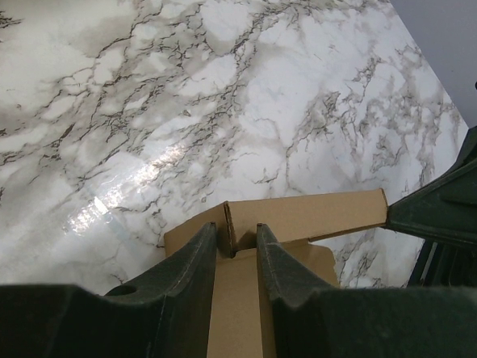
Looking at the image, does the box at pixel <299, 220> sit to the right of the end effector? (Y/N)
Y
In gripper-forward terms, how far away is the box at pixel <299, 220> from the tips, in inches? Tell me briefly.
0.6 inches from the fingertips.
